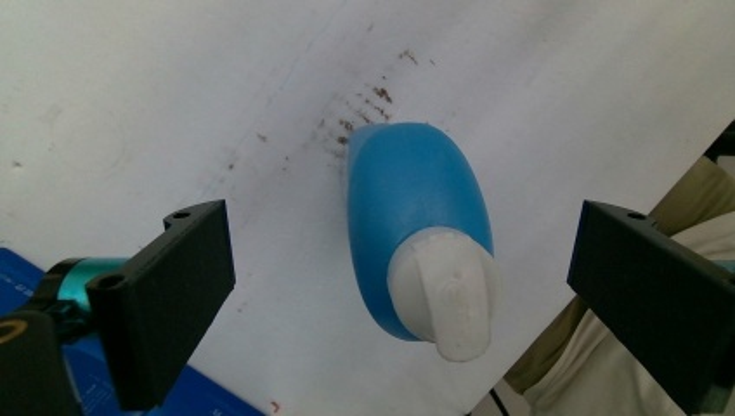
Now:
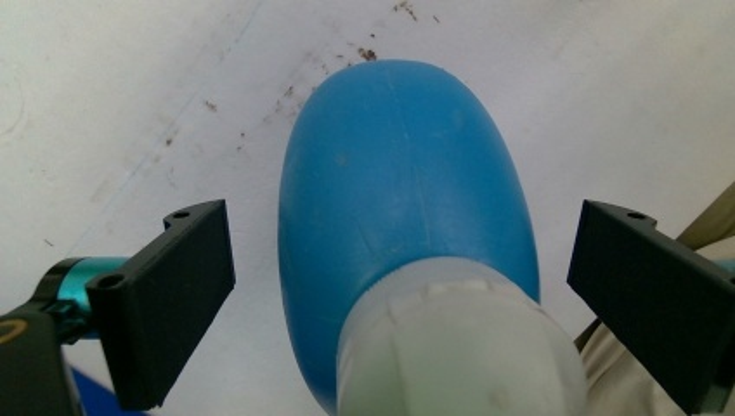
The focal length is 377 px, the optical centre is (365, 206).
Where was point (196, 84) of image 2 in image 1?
[251, 121]
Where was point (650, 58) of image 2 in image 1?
[605, 81]
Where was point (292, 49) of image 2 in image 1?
[322, 91]
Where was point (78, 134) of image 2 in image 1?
[164, 164]
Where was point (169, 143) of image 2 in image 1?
[231, 167]
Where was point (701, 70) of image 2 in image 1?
[646, 88]
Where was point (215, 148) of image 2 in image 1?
[266, 169]
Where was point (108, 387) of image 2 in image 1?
hidden
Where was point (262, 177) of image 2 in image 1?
[302, 190]
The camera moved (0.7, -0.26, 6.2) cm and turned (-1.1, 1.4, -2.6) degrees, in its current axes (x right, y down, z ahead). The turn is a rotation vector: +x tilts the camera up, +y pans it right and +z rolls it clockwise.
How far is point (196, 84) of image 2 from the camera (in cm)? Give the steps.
Same point in image 1: (251, 121)
Lens distortion: small
With the camera's turn undone = (251, 121) rotated by (1.1, -1.4, 2.6) degrees = (245, 107)
Parallax in x = 245 - 196 = 49 px
Pixels from centre = 245 - 365 = -120 px
Depth = (focal length * move right - pixels from centre * move ahead) / parallax = (377 * 0.7 - (-120) * 6.2) / 49 = (263.9 - (-744)) / 49 = 1007.9 / 49 = 20.6 cm
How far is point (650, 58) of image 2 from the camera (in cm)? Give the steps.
Same point in image 1: (605, 81)
Lens distortion: small
With the camera's turn undone = (605, 81) rotated by (1.1, -1.4, 2.6) degrees = (599, 86)
Parallax in x = 599 - 650 = -51 px
Pixels from centre = 599 - 365 = 234 px
Depth = (focal length * move right - pixels from centre * move ahead) / parallax = (377 * 0.7 - 234 * 6.2) / (-51) = (263.9 - 1450.8) / (-51) = -1186.9 / (-51) = 23.3 cm
